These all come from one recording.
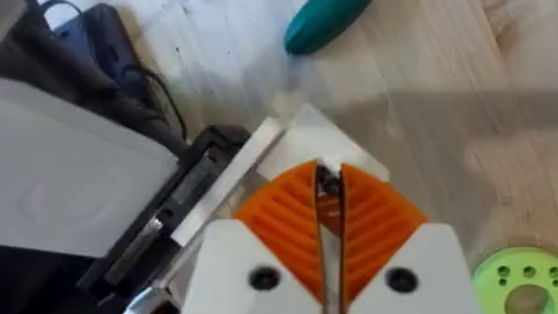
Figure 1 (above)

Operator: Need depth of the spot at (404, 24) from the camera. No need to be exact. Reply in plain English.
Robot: 347 millimeters.
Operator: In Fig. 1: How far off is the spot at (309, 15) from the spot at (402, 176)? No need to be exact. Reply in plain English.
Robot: Somewhere around 153 millimeters.
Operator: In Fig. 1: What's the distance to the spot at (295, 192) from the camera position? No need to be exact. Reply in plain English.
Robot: Its depth is about 154 millimeters.
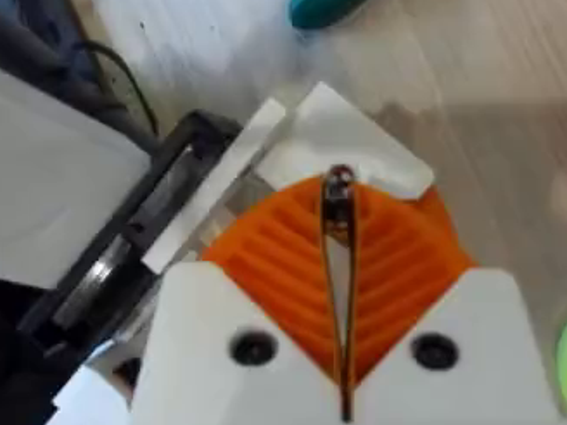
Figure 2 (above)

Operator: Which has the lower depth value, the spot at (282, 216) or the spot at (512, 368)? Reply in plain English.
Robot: The spot at (512, 368) is nearer.
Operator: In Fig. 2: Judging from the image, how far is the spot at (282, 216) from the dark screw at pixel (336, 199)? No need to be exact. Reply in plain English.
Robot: It comes to 17 millimeters.
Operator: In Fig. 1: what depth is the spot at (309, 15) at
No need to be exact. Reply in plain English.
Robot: Close to 340 millimeters.
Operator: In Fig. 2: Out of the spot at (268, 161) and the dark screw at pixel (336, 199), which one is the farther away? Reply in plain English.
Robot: The spot at (268, 161) is further.
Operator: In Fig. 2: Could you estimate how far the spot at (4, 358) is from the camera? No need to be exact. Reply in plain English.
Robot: Estimated at 1366 millimeters.
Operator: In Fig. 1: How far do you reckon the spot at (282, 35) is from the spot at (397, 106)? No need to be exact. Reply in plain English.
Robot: It's about 116 millimeters.
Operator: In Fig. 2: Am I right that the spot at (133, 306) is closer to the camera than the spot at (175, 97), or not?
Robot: yes
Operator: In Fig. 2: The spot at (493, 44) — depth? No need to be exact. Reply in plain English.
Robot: 362 millimeters, roughly.
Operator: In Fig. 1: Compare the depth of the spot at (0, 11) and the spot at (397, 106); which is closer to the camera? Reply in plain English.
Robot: The spot at (0, 11) is closer to the camera.
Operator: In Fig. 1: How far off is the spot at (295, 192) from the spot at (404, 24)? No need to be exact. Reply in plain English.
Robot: Estimated: 248 millimeters.
